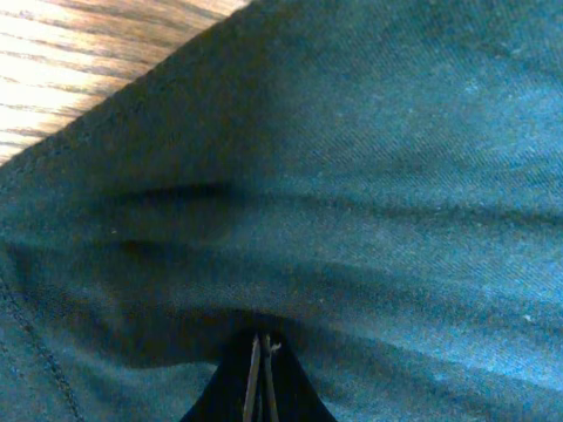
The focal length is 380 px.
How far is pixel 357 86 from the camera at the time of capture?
0.290 ft

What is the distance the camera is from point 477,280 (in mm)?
99

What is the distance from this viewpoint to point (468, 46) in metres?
0.088

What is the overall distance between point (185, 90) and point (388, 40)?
0.047 metres

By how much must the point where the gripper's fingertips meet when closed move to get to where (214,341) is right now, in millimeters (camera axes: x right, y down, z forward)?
(-12, -1, 2)

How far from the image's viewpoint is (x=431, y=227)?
0.096 metres

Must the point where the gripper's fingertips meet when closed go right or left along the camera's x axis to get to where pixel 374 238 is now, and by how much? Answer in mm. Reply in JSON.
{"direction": "right", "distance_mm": 29}

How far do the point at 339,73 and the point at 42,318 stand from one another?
0.094 m

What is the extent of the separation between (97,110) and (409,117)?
7.1cm

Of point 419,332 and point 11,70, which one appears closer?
point 11,70

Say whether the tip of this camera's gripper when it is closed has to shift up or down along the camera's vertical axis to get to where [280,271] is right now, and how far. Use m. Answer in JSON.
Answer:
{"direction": "up", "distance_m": 0.019}

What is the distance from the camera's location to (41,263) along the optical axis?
89 millimetres

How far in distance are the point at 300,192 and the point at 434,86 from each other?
0.039 meters

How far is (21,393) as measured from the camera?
96 millimetres

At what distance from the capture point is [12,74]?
75mm

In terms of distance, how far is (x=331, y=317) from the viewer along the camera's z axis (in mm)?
98

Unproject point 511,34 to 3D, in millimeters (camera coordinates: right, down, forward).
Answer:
(52, -40, 87)

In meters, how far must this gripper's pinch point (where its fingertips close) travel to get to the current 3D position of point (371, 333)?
0.029

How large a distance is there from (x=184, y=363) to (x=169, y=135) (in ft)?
0.190

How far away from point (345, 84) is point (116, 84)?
5.1 cm

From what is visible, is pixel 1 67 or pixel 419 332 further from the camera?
pixel 419 332

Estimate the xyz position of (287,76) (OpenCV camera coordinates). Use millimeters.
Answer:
(1, -31, 87)

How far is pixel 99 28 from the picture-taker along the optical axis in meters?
0.075

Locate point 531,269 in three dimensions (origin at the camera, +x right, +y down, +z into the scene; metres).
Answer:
(0.063, 0.015, 0.098)
